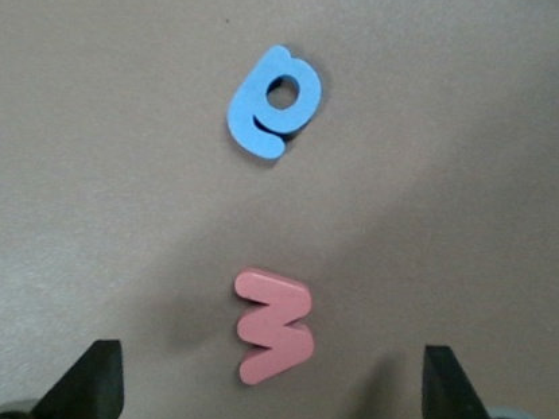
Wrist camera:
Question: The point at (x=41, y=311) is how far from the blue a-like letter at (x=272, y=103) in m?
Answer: Roughly 0.101 m in a straight line.

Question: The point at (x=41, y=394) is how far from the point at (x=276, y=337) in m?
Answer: Roughly 0.079 m in a straight line.

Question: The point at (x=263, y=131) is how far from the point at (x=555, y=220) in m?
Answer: Roughly 0.104 m in a straight line.

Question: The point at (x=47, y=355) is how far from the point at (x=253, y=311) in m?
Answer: Roughly 0.068 m in a straight line.

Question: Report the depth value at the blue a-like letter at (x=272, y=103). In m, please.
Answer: Around 0.170 m.

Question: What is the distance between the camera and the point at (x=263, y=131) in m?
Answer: The camera is 0.168 m from the point at (x=263, y=131).

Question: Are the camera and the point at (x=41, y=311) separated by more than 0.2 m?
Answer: no

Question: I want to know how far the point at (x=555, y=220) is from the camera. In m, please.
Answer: I'd estimate 0.173 m.

